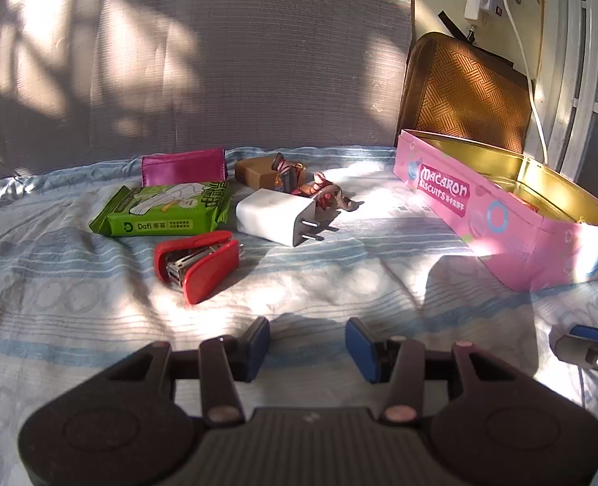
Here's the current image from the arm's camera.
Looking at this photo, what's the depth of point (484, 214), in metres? 0.236 m
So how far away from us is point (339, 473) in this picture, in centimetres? 4.1 cm
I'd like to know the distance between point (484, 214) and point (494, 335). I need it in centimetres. 12.3 cm
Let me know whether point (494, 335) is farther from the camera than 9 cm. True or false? true
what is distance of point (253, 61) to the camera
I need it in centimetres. 35.3 cm
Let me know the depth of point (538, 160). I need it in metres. 0.518 m
